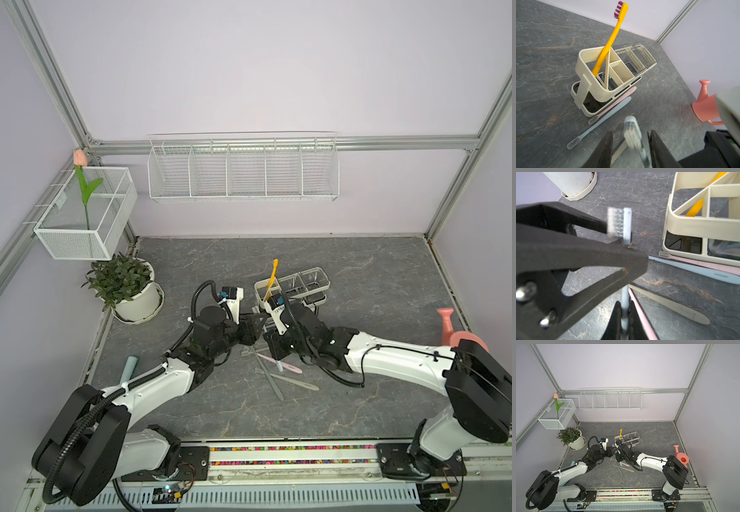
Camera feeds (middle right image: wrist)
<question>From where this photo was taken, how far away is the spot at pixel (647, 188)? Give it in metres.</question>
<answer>0.280 m from the camera.</answer>
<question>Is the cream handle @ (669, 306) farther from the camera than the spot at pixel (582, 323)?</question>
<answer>no</answer>
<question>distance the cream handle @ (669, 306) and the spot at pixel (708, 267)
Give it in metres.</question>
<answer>Straight line: 0.096 m.</answer>
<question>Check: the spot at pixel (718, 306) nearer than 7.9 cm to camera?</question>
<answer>no</answer>
